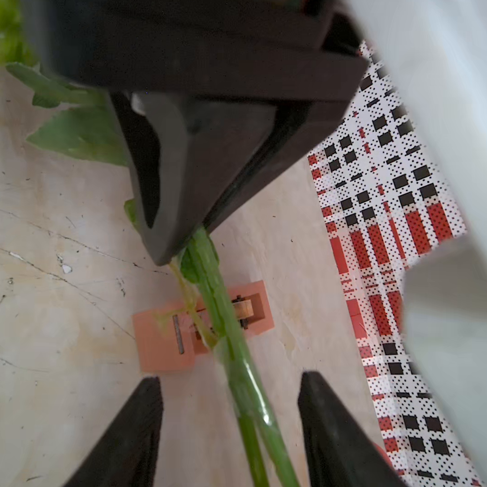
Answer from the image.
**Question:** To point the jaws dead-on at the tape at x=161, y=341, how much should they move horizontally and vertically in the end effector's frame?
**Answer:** 5.2 cm left, 9.1 cm down

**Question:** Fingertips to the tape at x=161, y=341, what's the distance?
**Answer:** 15.2 cm

